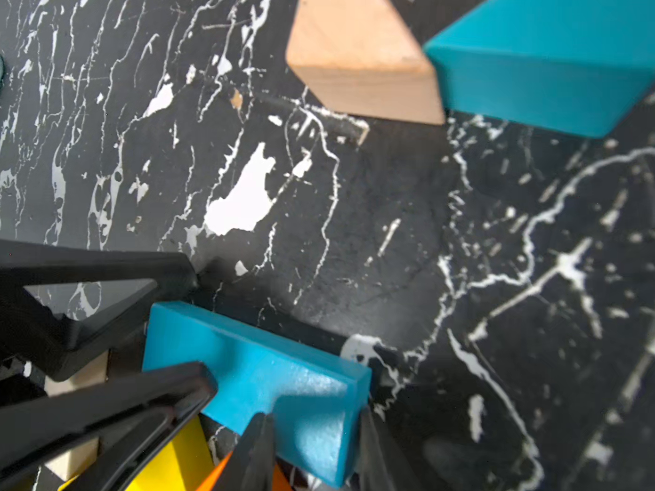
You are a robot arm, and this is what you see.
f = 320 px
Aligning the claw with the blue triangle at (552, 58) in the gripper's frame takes 4.4 cm right and 9.1 cm up.
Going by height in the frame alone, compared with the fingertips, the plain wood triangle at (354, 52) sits higher.
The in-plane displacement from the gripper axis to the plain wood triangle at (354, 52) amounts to 0.8 cm right and 9.3 cm up.
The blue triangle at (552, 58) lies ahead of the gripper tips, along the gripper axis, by 0.6 cm.
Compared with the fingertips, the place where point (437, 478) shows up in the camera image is lower.
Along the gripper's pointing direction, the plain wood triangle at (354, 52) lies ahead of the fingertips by 2.7 cm.
